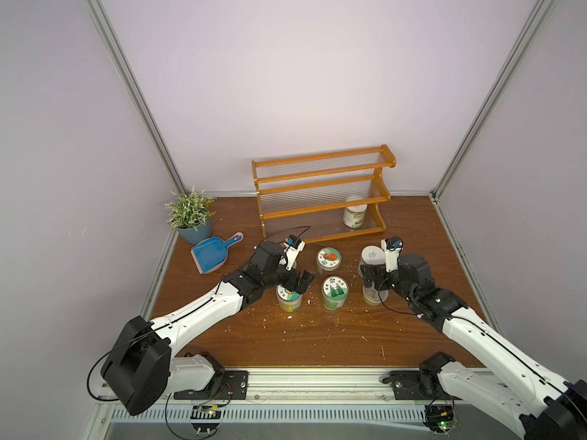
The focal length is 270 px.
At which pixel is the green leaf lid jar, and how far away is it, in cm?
(335, 289), 84.5 cm
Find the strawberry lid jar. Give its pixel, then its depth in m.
(328, 259), 0.916 m
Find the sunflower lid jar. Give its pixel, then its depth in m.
(288, 301), 0.827 m
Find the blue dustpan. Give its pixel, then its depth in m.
(209, 253), 1.028 m
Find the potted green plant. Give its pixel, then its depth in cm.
(190, 213), 97.2 cm
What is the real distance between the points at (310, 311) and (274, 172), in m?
0.48
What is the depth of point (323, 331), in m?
0.85
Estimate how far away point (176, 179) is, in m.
1.18
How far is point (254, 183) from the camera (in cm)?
86.6
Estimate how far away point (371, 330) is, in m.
0.85
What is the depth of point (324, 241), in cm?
105.8
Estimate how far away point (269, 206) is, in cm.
98.6
